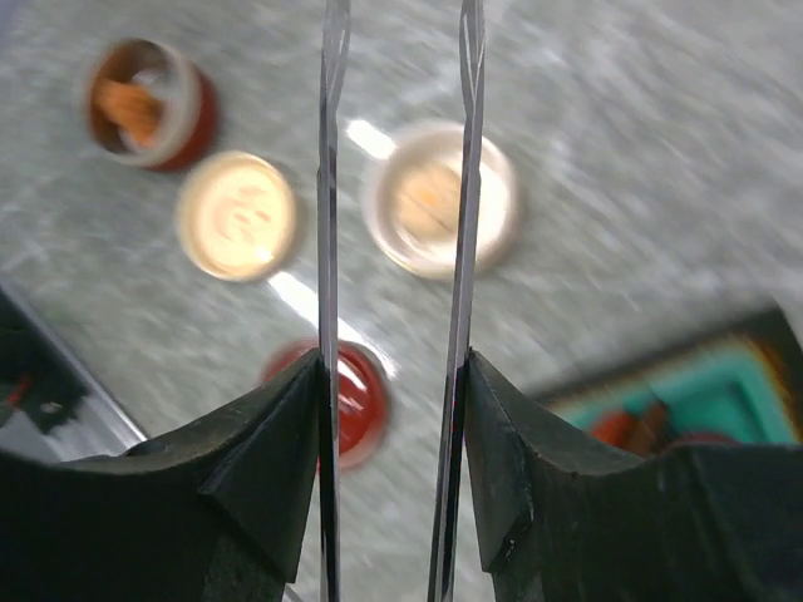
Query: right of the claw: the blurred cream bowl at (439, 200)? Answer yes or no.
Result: yes
